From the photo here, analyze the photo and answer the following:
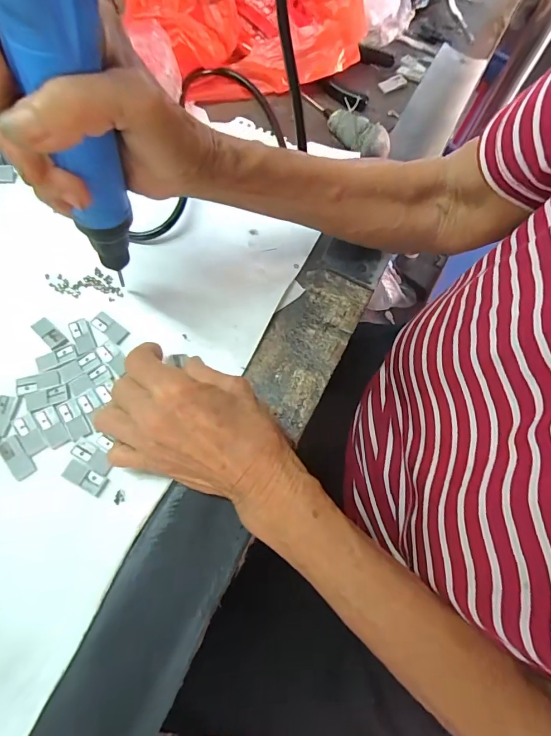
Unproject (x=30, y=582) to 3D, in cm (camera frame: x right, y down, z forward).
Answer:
(-14.2, 12.4, 22.8)

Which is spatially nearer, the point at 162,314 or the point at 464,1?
the point at 162,314

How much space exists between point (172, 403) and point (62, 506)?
113 millimetres

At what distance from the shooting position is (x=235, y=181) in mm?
232

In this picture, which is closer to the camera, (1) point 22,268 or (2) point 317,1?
(1) point 22,268

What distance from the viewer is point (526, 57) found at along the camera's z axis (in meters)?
0.57

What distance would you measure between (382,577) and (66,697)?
0.558 ft

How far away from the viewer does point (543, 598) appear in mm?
161

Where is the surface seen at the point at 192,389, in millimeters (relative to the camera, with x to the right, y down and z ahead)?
(-44, 11, 208)

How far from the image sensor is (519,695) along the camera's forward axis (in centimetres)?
18.1

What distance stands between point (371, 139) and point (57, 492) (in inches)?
14.63

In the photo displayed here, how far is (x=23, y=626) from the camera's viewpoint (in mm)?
218

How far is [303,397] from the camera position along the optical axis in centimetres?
28.1

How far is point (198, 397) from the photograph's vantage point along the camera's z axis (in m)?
0.21

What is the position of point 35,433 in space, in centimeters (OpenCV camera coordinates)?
(-15.8, 4.3, 25.9)

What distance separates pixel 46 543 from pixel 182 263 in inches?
8.42

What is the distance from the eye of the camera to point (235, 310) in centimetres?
29.7

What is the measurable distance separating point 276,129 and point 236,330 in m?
0.23

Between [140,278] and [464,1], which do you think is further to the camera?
[464,1]

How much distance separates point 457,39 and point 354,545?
1.818 feet

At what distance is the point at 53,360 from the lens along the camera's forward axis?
280mm

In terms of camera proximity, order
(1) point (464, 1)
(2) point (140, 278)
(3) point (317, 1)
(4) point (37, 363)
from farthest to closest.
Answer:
(1) point (464, 1) → (3) point (317, 1) → (2) point (140, 278) → (4) point (37, 363)

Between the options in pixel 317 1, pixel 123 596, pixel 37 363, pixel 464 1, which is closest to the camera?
pixel 123 596
